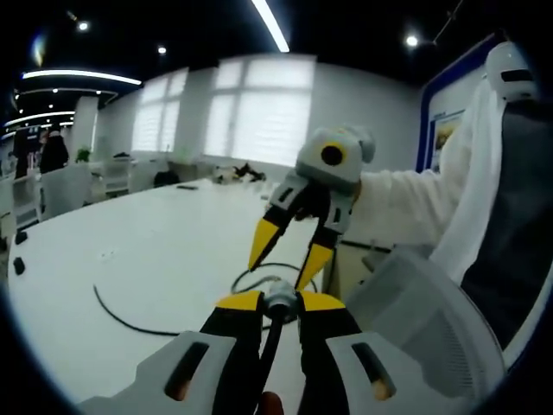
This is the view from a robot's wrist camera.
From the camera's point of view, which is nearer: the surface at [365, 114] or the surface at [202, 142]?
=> surface at [365, 114]
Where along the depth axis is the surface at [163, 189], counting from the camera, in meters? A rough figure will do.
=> 1.1
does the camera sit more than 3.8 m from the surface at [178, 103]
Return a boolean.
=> False
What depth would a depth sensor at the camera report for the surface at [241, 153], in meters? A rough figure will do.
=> 2.5
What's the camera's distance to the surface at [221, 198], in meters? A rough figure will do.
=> 1.1
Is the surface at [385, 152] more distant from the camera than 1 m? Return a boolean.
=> True
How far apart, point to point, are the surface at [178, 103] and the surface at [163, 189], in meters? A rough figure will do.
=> 2.4
